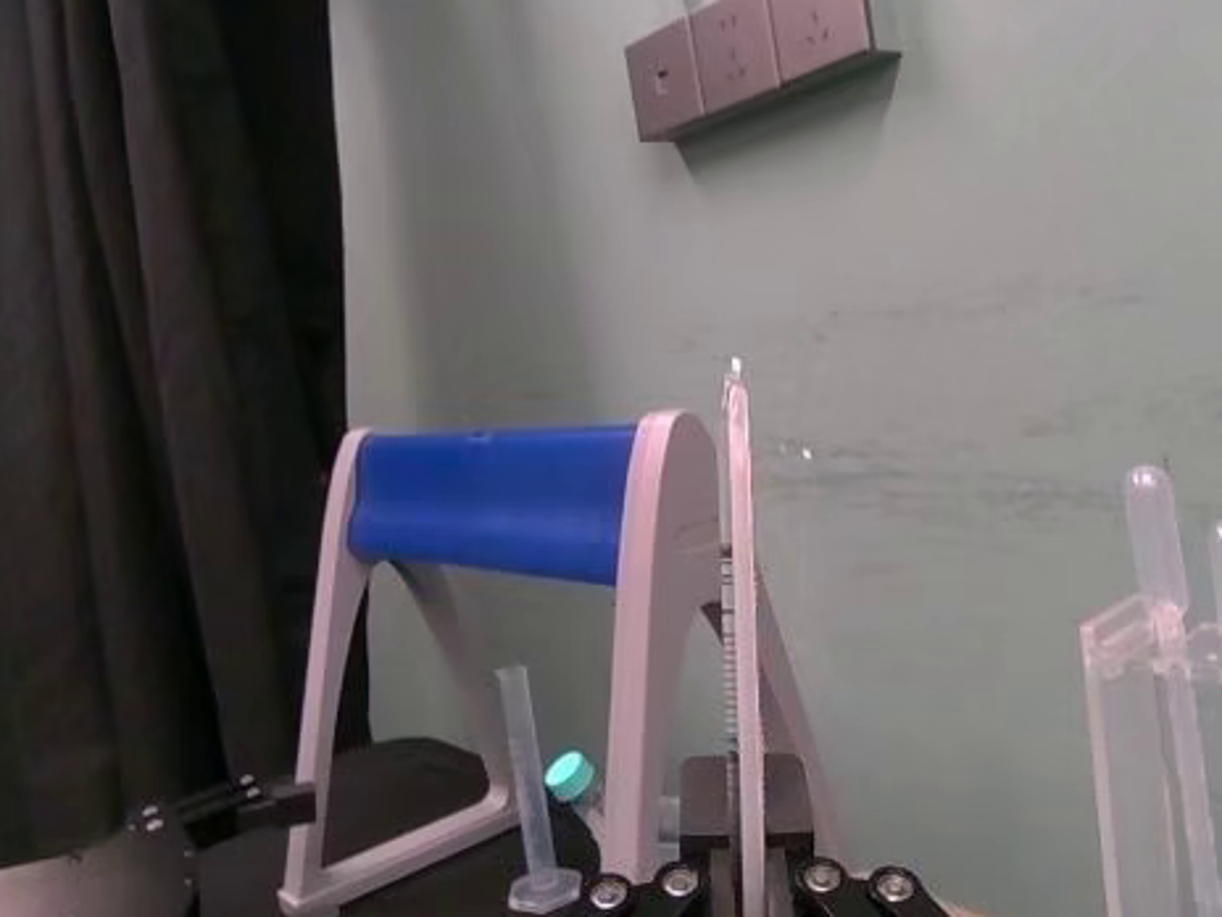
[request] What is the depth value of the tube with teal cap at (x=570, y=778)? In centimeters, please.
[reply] 48.9 centimeters
